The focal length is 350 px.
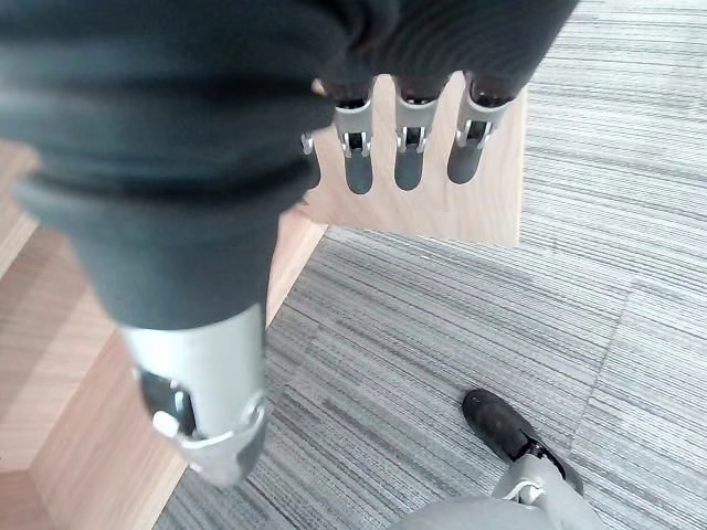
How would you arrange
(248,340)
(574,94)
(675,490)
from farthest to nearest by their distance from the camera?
1. (574,94)
2. (675,490)
3. (248,340)

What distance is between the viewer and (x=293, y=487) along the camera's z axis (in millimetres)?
584

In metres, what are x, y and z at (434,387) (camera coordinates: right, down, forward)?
(0.161, 0.173, 0.575)

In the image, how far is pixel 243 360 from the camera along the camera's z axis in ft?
0.243

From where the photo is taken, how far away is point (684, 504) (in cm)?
43.2

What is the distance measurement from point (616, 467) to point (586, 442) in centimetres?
4.4

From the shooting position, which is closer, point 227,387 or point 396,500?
point 227,387

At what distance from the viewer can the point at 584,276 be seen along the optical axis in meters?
0.568

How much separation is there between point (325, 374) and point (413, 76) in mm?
601

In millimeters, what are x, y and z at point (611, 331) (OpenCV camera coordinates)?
(413, 75, 527)

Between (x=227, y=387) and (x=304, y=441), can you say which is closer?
(x=227, y=387)

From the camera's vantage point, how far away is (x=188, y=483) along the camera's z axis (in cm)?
64.5

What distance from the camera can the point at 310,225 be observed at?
74.2cm

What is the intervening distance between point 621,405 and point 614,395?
0.014m

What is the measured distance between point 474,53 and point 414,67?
0.042ft

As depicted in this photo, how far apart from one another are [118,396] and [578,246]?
86.6 centimetres

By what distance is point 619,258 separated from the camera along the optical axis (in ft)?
1.838

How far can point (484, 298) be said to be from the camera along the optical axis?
23.79 inches

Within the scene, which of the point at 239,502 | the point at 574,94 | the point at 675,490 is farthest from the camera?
the point at 574,94

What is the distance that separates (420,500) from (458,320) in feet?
0.935

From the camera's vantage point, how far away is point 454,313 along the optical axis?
0.611 m

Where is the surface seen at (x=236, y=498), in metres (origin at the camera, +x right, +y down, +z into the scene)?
(-0.174, 0.377, 0.610)
